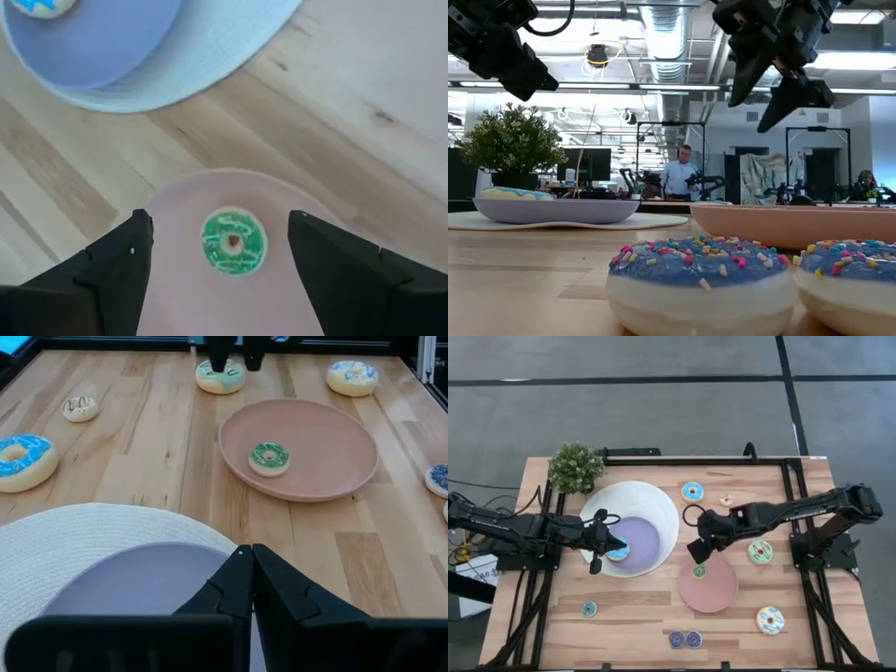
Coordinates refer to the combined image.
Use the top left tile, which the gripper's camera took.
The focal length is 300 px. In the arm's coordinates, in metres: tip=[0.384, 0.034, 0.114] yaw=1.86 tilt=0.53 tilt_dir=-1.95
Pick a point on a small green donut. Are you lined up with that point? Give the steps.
Small green donut: pixel (232, 242)
Going straight down, the gripper lands at: (273, 192)
Offset right in the picture: about -0.028 m
Offset up in the picture: about -0.038 m
Picture right, in the arm's axes = (cos(yaw), sin(yaw)) = (cos(1.86), sin(1.86)) = (-0.285, 0.958)
Picture up, in the arm's axes = (-sin(yaw), cos(yaw)) = (-0.958, -0.285)
Move = offset right * picture right + offset up * picture up = -0.028 * (-0.285, 0.958) + (-0.038) * (-0.958, -0.285) = (0.044, -0.016) m
New position = tip + move = (0.384, 0.034) + (0.044, -0.016) = (0.428, 0.018) m
Distance to move = sqrt(0.044^2 + (-0.016)^2) = 0.047 m
Lined up (within 0.02 m)? 0.047 >= 0.02, so no
